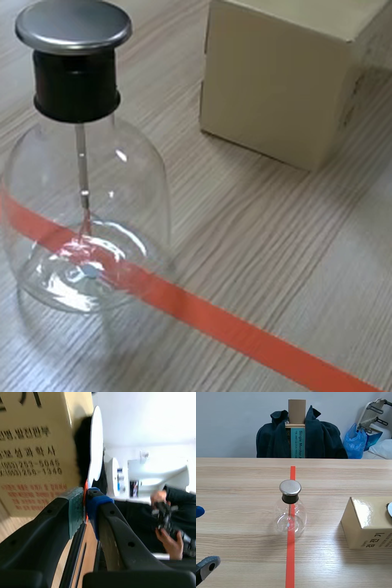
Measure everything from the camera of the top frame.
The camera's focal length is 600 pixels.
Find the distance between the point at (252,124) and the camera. Roughly 44.1 centimetres from the viewpoint.
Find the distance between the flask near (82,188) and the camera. Roughly 29.3 centimetres from the viewpoint.
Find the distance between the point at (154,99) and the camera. Roughly 50.1 centimetres from the viewpoint.
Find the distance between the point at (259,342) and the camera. Roughly 32.8 centimetres from the viewpoint.
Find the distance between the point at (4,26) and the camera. Roughly 58.3 centimetres from the viewpoint.
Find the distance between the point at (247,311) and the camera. Roughly 34.3 centimetres from the viewpoint.
